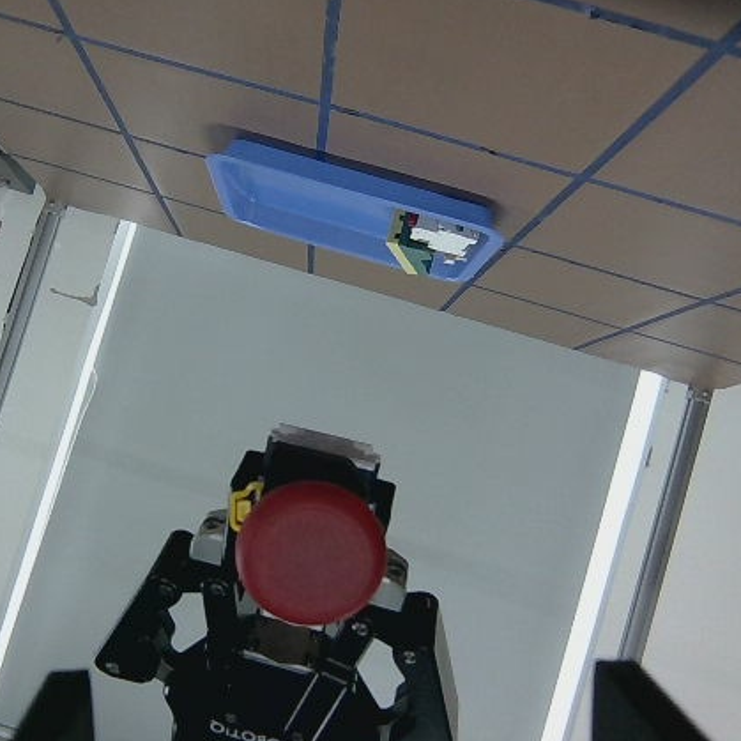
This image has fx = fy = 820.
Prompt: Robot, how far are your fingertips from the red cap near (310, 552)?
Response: 5.7 cm

